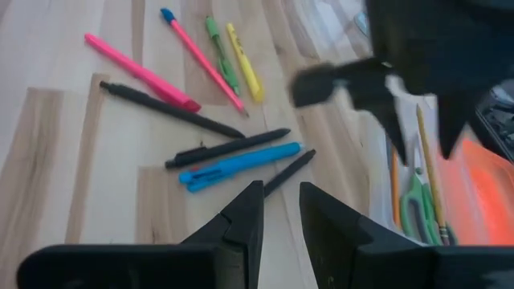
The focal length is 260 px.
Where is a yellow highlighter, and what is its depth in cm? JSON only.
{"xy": [252, 79], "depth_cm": 32.0}
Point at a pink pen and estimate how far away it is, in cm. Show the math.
Position in the image: (172, 95)
Opposite edges: (84, 38), (196, 111)
Size in pixels = sqrt((196 - 84)^2 + (111 - 38)^2) = 134 px
Actual size ≈ 13.5 cm
Distance = focal length * actual size / size in pixels = 260 * 13.5 / 134 = 26.2 cm
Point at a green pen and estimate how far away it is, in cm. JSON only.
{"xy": [226, 67], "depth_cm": 31.5}
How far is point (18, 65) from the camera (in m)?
0.226
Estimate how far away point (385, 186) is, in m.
0.312
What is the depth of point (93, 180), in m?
0.202
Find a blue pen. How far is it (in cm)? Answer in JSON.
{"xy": [202, 177], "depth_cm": 22.8}
